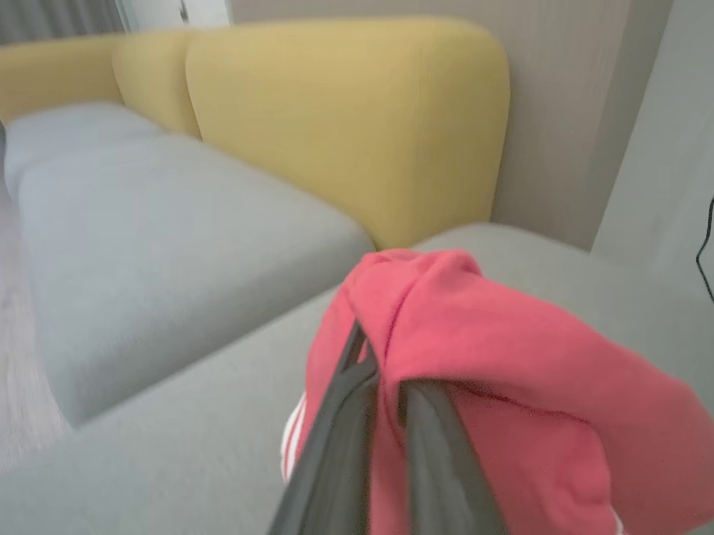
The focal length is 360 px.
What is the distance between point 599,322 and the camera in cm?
41.4

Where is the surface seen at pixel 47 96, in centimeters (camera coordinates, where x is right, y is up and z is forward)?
(-173.8, 96.2, 212.6)

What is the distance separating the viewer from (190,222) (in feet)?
2.37

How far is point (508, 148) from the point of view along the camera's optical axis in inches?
31.85

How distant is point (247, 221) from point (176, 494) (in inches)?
20.77

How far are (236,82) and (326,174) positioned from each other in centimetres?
45.8

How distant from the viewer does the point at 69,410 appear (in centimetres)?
51.0

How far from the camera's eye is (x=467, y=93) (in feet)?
2.11

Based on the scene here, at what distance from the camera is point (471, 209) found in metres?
0.79

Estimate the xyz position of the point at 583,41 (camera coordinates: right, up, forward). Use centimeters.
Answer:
(40.2, 40.3, 61.8)

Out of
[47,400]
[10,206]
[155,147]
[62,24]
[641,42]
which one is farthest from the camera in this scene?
[62,24]

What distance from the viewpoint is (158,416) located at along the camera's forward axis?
35.8 centimetres

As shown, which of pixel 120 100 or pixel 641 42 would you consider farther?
pixel 120 100

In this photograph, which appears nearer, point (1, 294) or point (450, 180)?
point (450, 180)

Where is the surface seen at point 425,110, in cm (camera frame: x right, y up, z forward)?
(11.6, 26.8, 62.2)

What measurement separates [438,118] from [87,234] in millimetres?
690

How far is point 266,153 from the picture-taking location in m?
1.07

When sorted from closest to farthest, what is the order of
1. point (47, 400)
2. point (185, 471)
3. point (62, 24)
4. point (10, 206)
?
point (185, 471)
point (47, 400)
point (10, 206)
point (62, 24)

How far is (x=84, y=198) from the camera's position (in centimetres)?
86.9

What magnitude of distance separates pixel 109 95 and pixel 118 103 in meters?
0.06

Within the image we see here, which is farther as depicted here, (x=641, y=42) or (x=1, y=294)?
(x=1, y=294)

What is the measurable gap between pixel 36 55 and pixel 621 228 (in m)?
2.85

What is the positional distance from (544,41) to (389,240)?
1.606 ft
